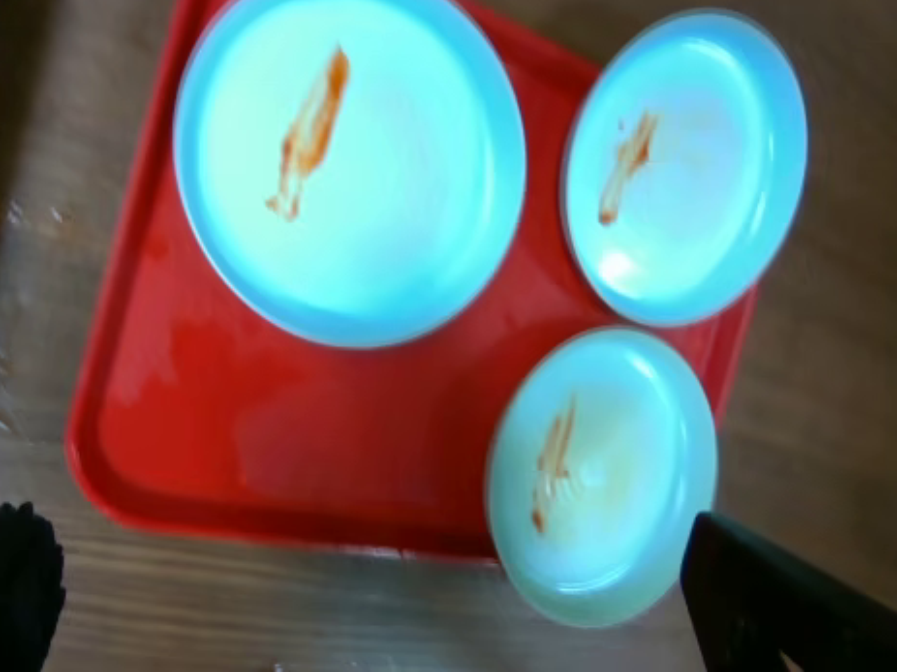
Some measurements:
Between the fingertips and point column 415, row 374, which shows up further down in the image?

The fingertips.

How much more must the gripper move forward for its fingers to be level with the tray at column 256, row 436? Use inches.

7.8 in.

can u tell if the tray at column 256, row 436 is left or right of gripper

Left.

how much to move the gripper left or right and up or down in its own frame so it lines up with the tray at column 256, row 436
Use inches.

Left: 2.3 in, down: 4.9 in.

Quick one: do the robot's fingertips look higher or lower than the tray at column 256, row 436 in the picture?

Lower.

